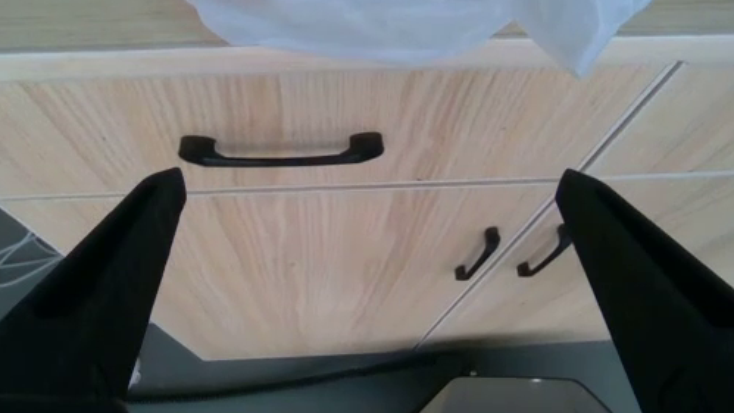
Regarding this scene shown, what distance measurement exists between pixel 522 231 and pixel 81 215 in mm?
383

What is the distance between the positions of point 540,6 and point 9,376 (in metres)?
0.173

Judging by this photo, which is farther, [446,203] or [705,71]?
[446,203]

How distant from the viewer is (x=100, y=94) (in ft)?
0.832

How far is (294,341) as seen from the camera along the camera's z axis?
33.20 inches

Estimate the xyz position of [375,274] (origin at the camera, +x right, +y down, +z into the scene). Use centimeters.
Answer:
(1.0, 7.5, 55.1)

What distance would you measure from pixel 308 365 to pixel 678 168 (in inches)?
31.76

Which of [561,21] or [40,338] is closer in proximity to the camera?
[40,338]

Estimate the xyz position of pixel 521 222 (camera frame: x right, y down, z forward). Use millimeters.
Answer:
(140, 14, 454)

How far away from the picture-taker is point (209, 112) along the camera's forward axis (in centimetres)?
27.5

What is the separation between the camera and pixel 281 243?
0.453 meters

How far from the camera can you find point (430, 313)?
0.742 m

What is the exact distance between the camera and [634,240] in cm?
10.5

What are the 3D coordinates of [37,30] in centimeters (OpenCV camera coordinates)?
(-15.8, -8.5, 22.6)

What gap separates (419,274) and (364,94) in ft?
1.077

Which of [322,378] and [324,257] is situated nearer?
[324,257]

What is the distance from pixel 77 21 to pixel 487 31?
0.196 meters

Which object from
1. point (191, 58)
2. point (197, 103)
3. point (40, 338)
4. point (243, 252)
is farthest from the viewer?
point (243, 252)

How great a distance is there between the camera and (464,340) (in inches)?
37.93

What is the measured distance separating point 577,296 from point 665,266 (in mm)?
681

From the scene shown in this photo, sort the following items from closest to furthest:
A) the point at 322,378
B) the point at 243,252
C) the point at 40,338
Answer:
the point at 40,338 → the point at 243,252 → the point at 322,378

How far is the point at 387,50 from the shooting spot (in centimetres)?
21.9

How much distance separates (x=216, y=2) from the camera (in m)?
0.218
